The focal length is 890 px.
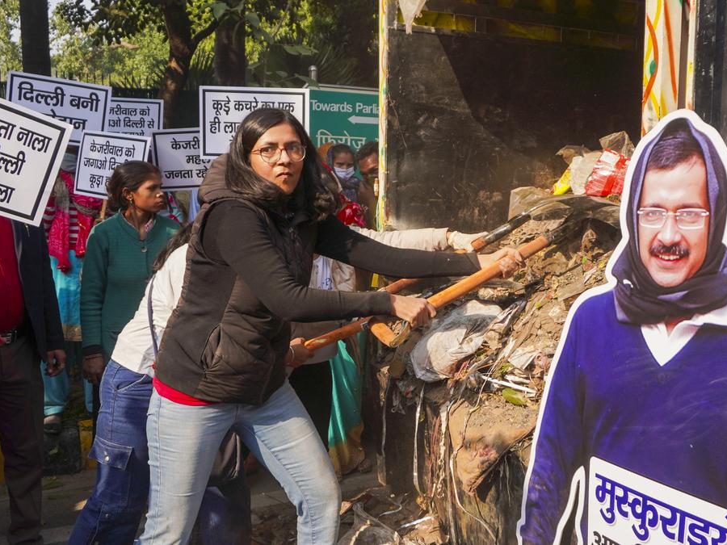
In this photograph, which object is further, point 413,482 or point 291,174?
point 413,482

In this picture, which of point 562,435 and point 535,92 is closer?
point 562,435

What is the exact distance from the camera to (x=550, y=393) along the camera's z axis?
3.04m

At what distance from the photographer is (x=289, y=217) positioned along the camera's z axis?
9.91ft

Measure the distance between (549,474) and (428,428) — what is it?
1.16 metres

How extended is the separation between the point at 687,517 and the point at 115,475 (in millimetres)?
2107

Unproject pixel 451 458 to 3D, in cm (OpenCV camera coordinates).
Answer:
(37, 77, 373)

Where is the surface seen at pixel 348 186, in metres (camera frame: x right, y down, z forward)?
(-0.11, -0.64, 6.58)

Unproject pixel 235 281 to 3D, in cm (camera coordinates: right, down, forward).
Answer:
(-42, 3, 288)

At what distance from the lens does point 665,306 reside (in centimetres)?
258

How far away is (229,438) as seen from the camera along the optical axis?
11.1 ft

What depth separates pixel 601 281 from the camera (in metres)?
3.78

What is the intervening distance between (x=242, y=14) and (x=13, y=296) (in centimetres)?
554

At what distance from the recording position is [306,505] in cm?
308

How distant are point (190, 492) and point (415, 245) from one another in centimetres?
159

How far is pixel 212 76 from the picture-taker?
13489mm

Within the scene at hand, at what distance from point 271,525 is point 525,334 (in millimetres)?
1621

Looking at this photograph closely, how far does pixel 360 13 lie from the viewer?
53.8 feet

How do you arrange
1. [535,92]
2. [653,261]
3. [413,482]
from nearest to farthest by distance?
[653,261] < [413,482] < [535,92]

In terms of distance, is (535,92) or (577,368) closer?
(577,368)

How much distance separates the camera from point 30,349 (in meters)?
4.36

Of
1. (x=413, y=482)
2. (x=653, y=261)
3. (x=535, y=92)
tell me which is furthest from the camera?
(x=535, y=92)

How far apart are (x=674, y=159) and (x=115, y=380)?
86.3 inches
